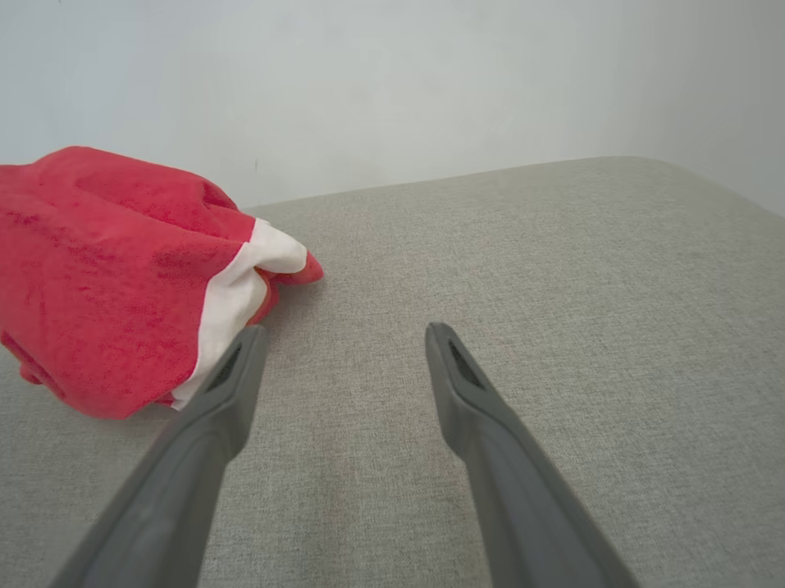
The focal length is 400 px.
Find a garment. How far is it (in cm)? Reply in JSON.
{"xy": [125, 269], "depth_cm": 17.5}
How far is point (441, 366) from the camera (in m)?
0.096
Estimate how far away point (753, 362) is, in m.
0.190
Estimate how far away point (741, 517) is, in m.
0.144
